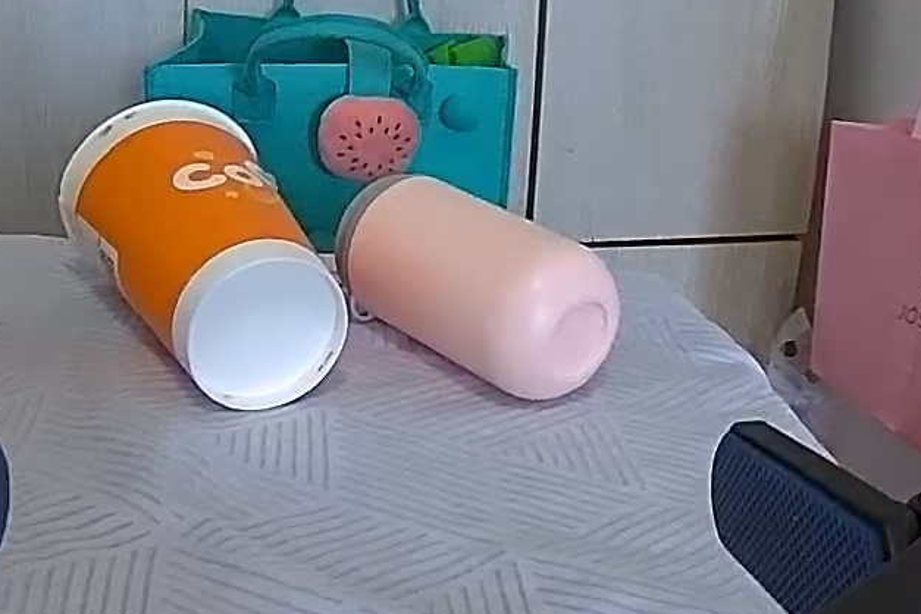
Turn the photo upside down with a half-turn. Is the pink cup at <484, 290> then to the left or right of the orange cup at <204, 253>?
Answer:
left
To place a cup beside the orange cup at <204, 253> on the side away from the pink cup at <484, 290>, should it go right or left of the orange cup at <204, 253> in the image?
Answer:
left
